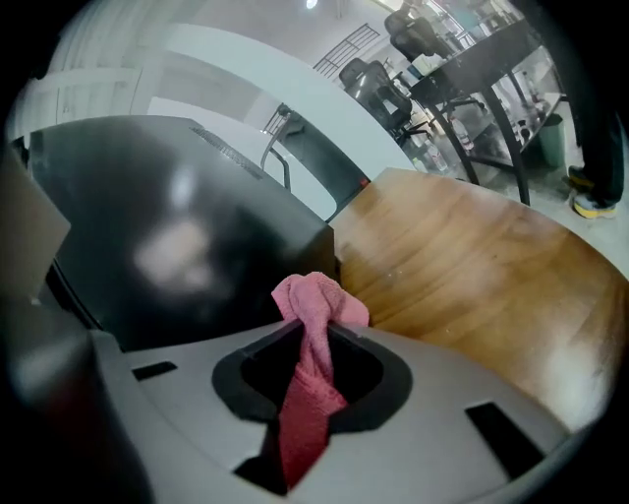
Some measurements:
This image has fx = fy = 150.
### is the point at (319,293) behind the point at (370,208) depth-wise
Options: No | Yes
No

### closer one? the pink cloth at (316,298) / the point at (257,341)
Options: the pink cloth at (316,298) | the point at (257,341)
the point at (257,341)

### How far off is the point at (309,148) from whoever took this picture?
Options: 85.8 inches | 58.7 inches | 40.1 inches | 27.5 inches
40.1 inches

